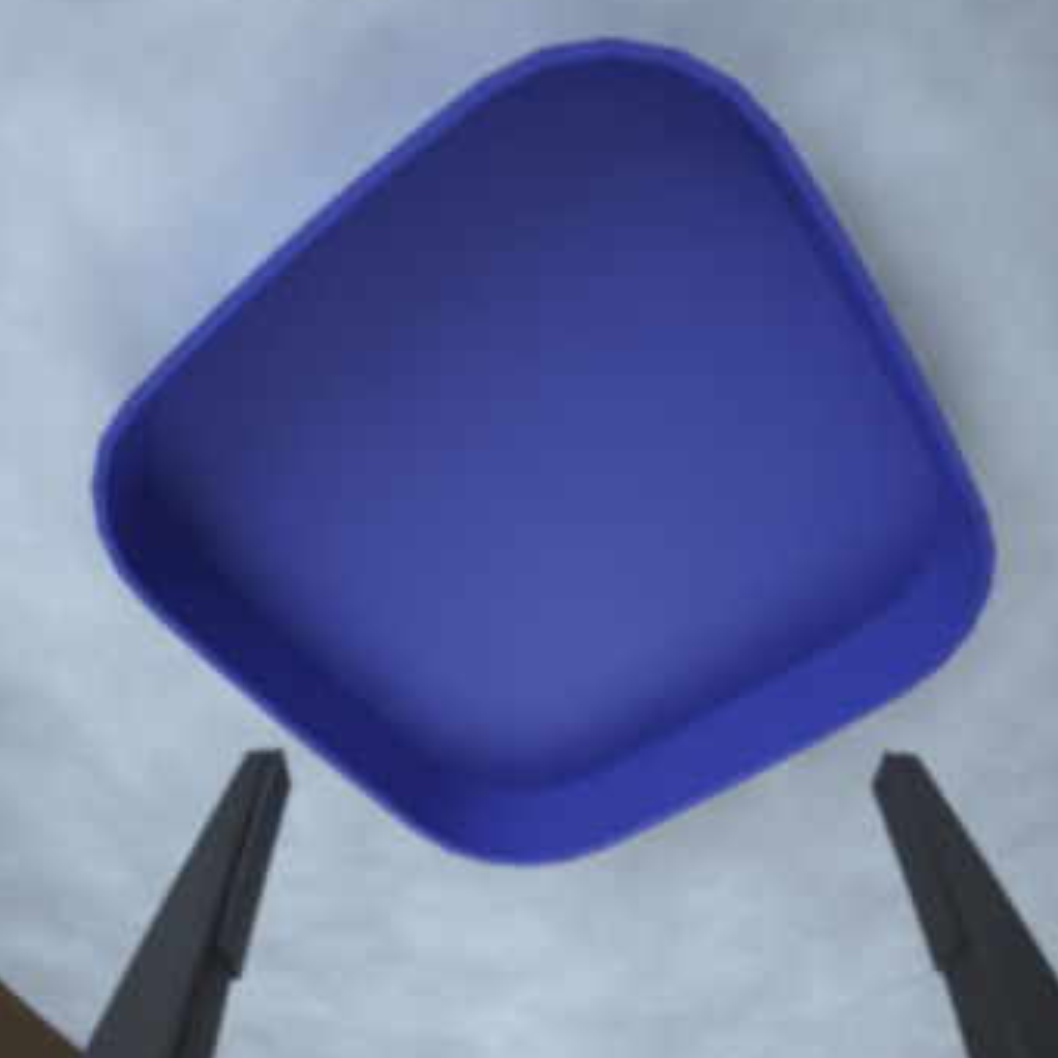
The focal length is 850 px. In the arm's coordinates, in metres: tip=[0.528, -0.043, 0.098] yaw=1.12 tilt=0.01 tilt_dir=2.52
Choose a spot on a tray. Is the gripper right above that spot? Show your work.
Tray: pixel (556, 466)
Going straight down, the gripper lands at: (568, 472)
Error right in the picture ≈ -0.003 m
Error up in the picture ≈ 0.002 m
Picture right, in the arm's axes = (cos(yaw), sin(yaw)) = (cos(1.12), sin(1.12)) = (0.436, 0.900)
Picture up, in the arm's axes = (-sin(yaw), cos(yaw)) = (-0.900, 0.436)
Move = error right × picture right + error up × picture up = -0.003 × (0.436, 0.900) + 0.002 × (-0.900, 0.436) = (-0.003, -0.002) m
New position = tip + move = (0.528, -0.043) + (-0.003, -0.002) = (0.525, -0.045) m
Distance to move = √((-0.003)² + (-0.002)²) = 0.004 m
Lined up (within 0.02 m)? 0.004 < 0.02, so yes
